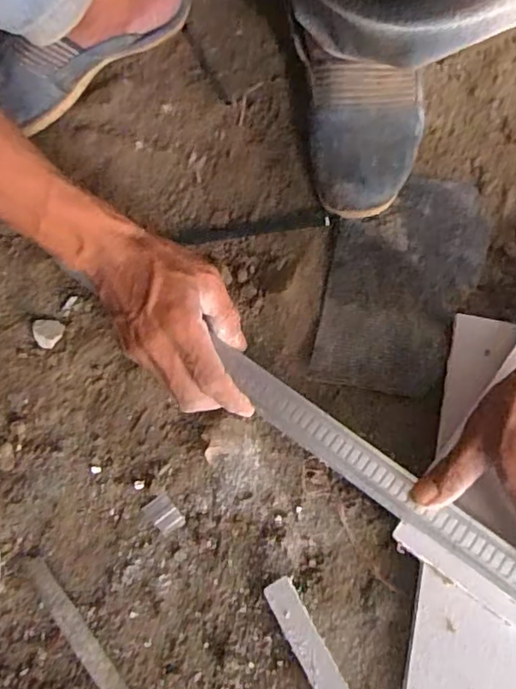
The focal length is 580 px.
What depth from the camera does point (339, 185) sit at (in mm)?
484

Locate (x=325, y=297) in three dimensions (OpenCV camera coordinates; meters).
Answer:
(0.055, -0.038, 0.470)

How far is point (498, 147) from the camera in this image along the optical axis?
0.528 metres

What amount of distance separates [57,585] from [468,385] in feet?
1.080

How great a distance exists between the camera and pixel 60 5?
467 mm

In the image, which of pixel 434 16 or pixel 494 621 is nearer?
pixel 434 16

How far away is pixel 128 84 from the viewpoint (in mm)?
560

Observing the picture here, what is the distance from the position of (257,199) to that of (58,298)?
0.631ft

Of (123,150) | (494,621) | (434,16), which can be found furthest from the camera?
(123,150)

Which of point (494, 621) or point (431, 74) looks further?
point (431, 74)

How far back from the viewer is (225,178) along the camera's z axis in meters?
0.528

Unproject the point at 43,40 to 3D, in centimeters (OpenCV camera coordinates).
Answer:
(-17.9, -25.3, 48.9)

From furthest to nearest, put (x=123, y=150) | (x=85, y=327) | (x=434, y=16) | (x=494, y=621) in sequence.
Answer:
(x=123, y=150) → (x=85, y=327) → (x=494, y=621) → (x=434, y=16)

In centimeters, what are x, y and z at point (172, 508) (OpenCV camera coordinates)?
(-6.2, 12.0, 42.3)

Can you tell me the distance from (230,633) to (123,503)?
4.69 inches

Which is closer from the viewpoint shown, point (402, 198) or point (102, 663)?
point (102, 663)

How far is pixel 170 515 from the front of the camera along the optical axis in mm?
421

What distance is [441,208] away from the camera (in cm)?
49.8

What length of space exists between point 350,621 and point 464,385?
0.184 m

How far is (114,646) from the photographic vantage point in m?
0.389

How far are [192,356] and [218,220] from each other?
17.9cm

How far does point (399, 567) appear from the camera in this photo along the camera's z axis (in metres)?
0.393

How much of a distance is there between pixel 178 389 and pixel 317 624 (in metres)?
0.183
